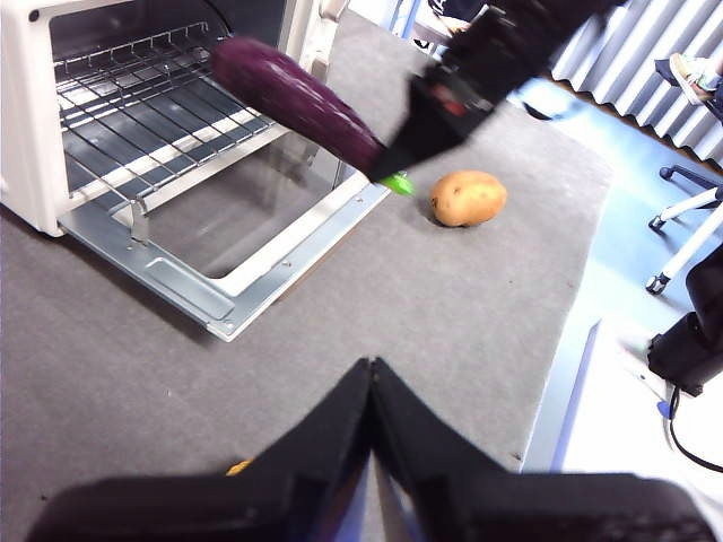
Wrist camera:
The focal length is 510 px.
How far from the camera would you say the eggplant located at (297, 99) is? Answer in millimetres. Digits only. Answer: 344
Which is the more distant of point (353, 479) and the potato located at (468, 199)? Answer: potato located at (468, 199)
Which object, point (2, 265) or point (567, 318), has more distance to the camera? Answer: point (567, 318)
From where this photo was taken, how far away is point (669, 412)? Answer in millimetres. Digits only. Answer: 499
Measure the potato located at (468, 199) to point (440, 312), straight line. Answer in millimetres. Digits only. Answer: 140
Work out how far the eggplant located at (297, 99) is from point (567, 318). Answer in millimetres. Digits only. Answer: 371
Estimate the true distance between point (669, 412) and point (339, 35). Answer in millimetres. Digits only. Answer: 708
